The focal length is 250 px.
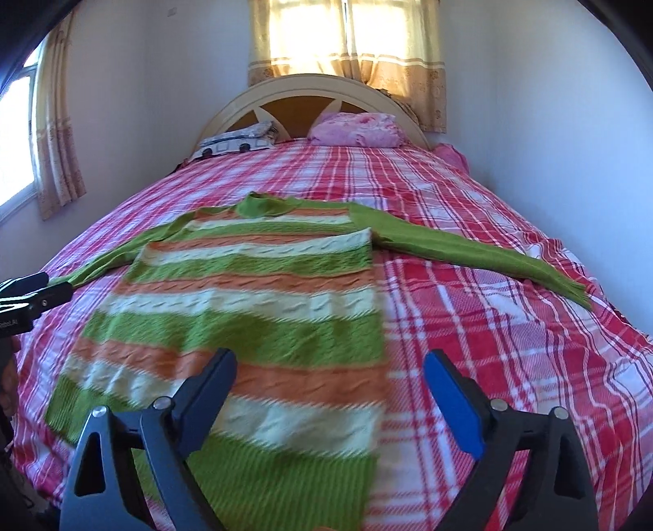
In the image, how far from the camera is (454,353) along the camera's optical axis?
193mm

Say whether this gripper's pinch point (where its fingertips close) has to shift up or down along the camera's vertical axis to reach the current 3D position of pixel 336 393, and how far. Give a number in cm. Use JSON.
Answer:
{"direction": "down", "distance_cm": 4.7}

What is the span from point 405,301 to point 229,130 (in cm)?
197.0

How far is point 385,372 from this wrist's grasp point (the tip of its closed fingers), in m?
0.08

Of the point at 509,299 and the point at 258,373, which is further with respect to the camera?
the point at 509,299

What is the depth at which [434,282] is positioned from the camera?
0.27 meters

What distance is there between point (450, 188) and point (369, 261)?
48.7 cm

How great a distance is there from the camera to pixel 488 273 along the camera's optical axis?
27.5 cm

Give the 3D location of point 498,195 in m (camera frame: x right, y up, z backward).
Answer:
(1.375, 0.690, -1.603)

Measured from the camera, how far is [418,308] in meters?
0.23

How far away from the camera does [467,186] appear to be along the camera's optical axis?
0.67 meters

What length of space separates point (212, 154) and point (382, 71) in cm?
133.1

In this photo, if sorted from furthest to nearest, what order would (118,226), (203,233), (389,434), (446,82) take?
(446,82)
(118,226)
(203,233)
(389,434)

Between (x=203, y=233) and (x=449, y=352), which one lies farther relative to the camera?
(x=203, y=233)

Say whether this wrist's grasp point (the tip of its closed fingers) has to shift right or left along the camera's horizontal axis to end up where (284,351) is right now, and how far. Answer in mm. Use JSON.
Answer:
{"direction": "left", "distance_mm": 39}

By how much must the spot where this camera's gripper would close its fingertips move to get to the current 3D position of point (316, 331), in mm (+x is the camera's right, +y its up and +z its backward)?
(-12, -8, -87)

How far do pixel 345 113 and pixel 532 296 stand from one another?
166.4cm

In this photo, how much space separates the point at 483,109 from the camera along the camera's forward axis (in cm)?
134.9

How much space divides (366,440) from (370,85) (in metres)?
1.97

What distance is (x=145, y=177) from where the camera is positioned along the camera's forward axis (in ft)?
5.31

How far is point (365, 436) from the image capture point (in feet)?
0.48

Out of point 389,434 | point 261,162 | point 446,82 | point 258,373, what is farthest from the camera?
point 446,82

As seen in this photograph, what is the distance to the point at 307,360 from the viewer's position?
0.20 m

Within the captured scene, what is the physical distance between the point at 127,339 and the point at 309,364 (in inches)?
8.42

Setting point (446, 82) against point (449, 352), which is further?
point (446, 82)

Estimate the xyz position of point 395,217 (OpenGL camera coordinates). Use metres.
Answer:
(0.120, 0.114, -0.433)

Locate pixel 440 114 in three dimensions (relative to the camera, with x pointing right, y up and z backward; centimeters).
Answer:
(82.1, 122.4, -141.4)
